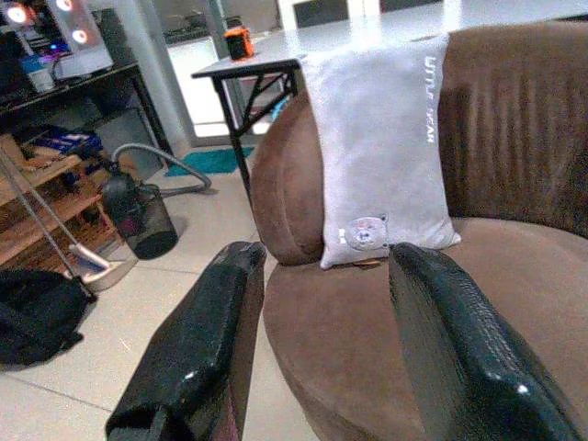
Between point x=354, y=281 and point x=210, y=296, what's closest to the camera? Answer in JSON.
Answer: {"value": "point x=210, y=296"}
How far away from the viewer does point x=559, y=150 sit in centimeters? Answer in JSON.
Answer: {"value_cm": 69.0}
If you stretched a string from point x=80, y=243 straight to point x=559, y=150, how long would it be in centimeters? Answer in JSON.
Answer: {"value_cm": 153.4}
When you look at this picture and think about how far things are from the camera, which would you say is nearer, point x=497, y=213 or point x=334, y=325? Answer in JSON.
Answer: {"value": "point x=334, y=325"}
